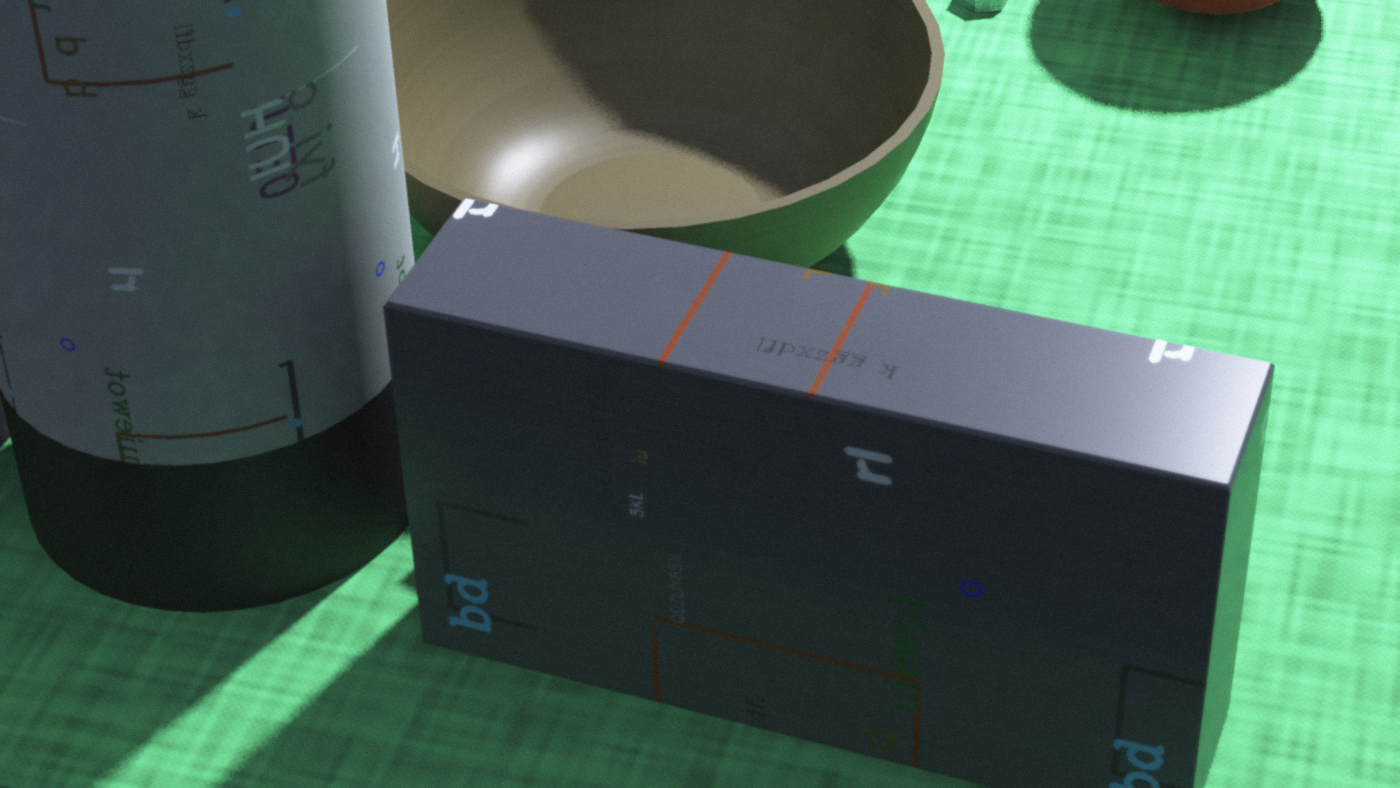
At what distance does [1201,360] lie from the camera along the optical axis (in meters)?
0.500

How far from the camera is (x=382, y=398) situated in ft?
1.887

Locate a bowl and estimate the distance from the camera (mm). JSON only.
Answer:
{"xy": [667, 113], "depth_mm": 708}

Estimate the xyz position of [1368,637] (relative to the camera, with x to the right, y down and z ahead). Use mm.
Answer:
(134, 49, 569)

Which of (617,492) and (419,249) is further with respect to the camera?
(419,249)

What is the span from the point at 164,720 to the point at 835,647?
13.5 cm

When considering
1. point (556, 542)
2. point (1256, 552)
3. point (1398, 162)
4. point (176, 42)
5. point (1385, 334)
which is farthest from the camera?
point (1398, 162)

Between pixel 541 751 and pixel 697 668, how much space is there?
3.4cm

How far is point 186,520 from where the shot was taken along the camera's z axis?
1.859 feet

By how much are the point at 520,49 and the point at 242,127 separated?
19.6 cm

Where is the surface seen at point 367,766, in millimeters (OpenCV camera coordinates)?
(-64, 72, 548)

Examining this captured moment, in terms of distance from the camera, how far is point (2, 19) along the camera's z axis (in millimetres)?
497

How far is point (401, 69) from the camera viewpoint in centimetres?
67.5

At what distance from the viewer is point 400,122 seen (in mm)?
669

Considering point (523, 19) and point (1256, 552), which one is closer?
point (1256, 552)

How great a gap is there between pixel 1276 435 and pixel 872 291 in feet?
0.460

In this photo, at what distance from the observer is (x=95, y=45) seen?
0.496m

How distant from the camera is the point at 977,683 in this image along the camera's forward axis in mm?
523
